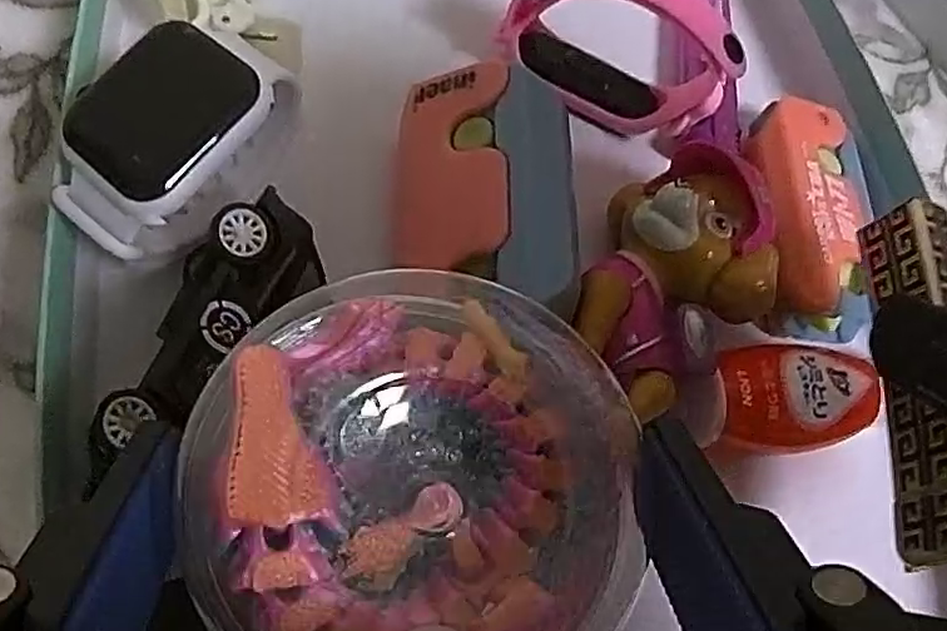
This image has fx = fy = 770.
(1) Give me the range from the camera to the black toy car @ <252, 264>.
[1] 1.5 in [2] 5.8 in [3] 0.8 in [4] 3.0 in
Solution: 2
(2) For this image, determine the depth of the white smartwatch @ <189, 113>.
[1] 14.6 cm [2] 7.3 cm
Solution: 1
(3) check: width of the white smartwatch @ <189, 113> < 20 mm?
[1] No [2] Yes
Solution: 1
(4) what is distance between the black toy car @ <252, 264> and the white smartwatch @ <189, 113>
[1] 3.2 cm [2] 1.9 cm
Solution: 1
